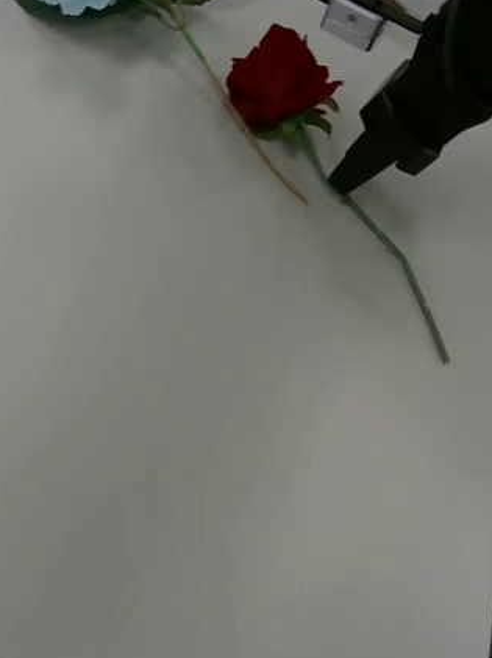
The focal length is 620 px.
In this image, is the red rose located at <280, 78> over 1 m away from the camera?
No

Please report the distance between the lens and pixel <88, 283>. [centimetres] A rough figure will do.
~39 cm

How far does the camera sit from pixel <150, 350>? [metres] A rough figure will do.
~0.39 m

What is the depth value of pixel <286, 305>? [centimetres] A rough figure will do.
~46 cm

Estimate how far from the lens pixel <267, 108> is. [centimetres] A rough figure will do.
~50 cm

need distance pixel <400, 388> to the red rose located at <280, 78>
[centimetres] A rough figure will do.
~26 cm

